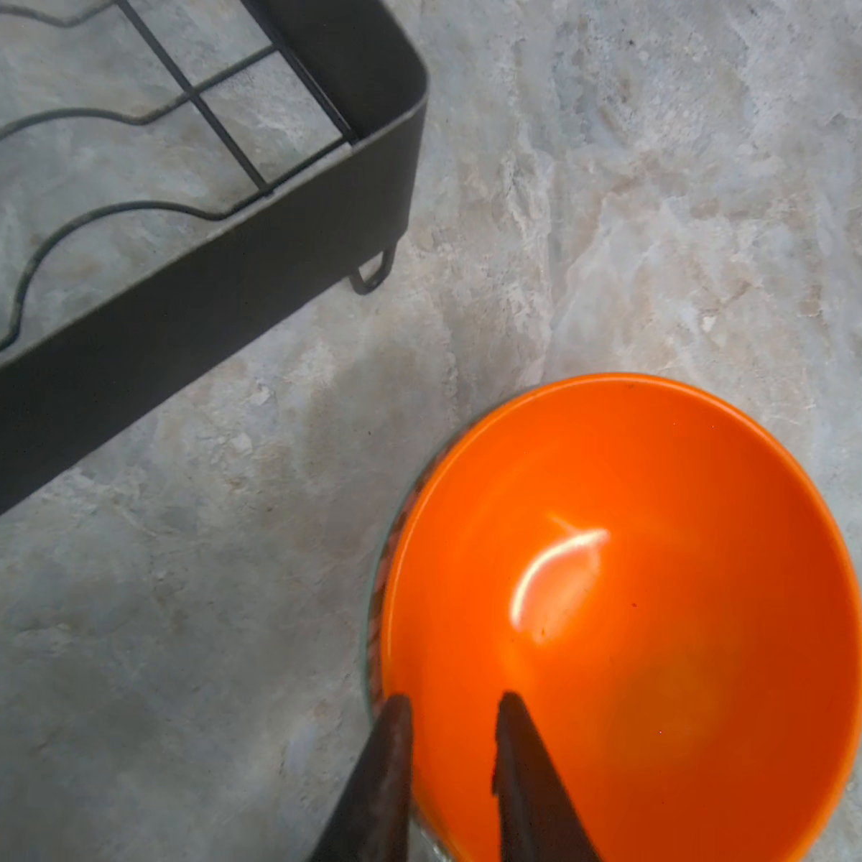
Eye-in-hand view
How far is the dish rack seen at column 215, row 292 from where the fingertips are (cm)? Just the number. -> 9.9
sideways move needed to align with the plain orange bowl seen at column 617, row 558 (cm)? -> 5.0 right
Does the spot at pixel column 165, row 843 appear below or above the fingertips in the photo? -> below
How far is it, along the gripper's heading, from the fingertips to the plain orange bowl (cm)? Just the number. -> 5.3
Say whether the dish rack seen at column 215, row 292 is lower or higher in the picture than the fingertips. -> higher
